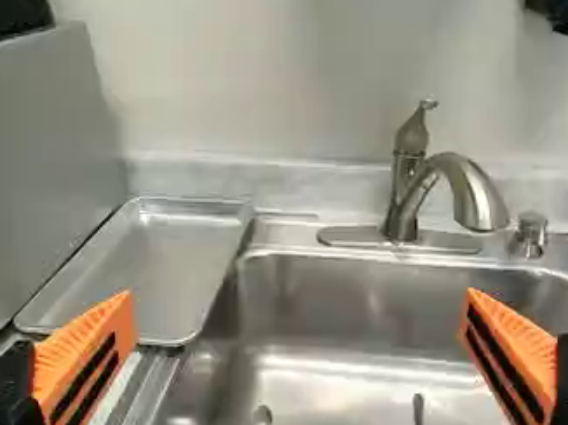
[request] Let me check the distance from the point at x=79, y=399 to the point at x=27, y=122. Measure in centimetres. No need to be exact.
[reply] Looks like 47 centimetres.
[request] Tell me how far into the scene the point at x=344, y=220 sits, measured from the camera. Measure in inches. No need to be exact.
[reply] It's 29 inches away.
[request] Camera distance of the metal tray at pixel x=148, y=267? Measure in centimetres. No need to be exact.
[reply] About 64 centimetres.
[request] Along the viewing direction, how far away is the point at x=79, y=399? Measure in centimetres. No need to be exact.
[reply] I'd say 14 centimetres.
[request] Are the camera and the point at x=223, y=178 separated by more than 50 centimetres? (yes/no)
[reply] yes
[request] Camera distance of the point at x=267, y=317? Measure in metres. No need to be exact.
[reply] 0.70 metres or so.
